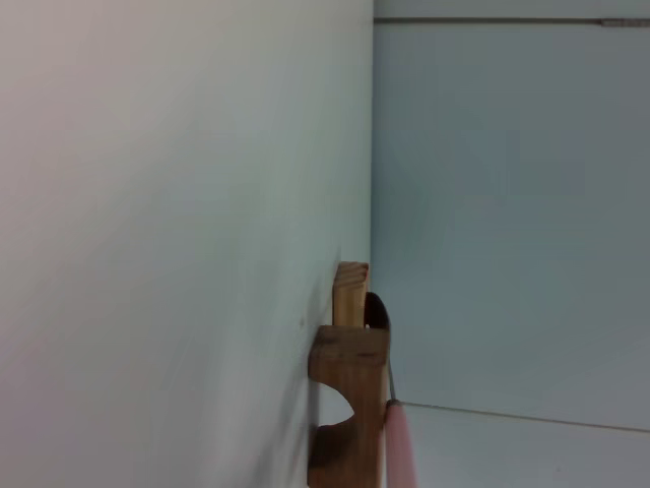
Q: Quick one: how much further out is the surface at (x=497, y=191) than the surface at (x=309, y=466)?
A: About 24.6 cm
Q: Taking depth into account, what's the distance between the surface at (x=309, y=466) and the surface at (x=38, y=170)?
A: About 21.4 cm
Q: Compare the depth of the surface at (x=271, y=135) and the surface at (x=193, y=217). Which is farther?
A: The surface at (x=271, y=135)
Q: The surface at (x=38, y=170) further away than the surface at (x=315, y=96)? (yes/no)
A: No
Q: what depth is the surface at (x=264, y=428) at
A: About 17.3 cm
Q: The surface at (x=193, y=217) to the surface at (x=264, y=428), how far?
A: About 8.4 cm
